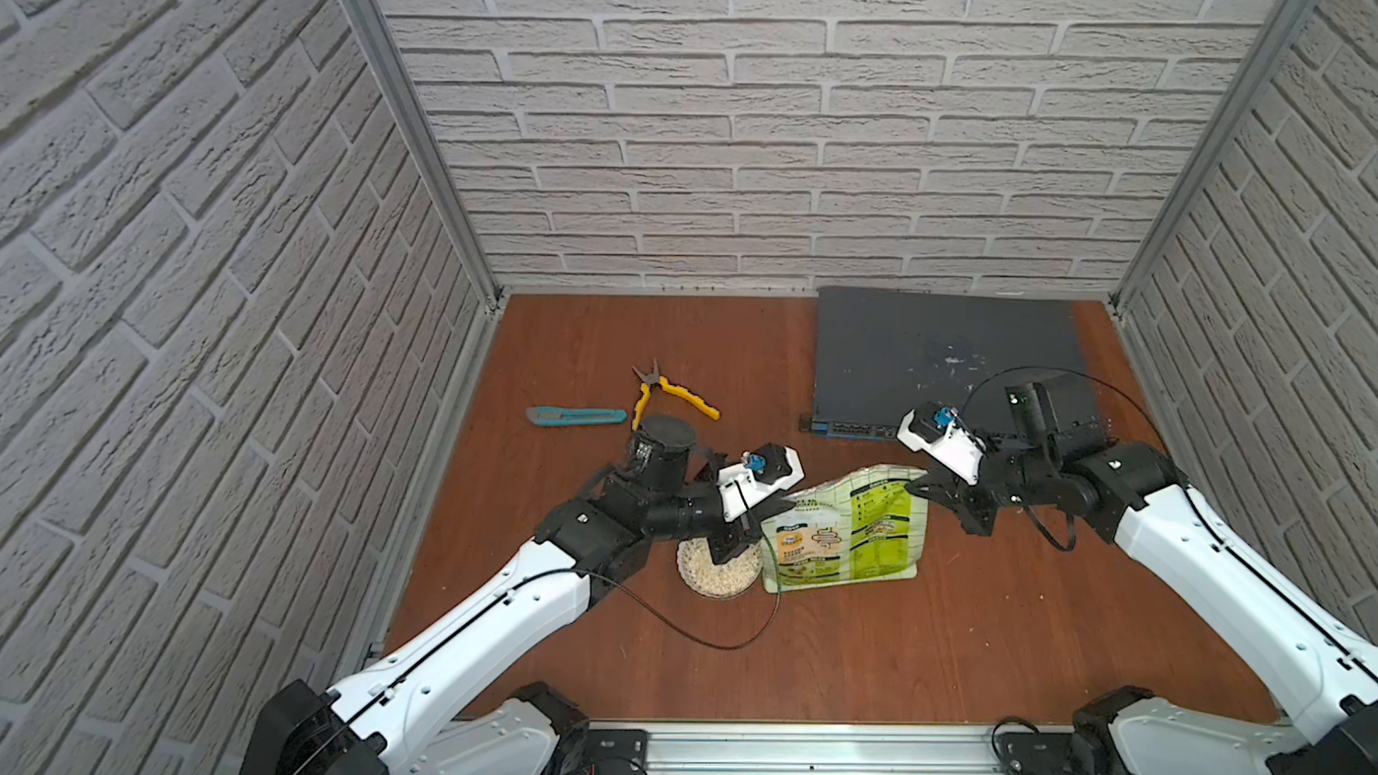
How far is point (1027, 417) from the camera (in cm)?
64.0
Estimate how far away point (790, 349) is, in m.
1.15
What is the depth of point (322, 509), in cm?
81.1
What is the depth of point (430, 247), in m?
1.08
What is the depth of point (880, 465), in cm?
75.7
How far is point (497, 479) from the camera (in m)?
0.99
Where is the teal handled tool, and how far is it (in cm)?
(540, 416), 104.7 cm
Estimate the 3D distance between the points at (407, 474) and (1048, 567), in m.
0.95
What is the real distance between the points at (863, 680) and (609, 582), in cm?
40.9
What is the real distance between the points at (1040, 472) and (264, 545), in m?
0.82
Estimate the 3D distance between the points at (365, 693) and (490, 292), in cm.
92.3
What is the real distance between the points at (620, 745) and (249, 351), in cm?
58.8
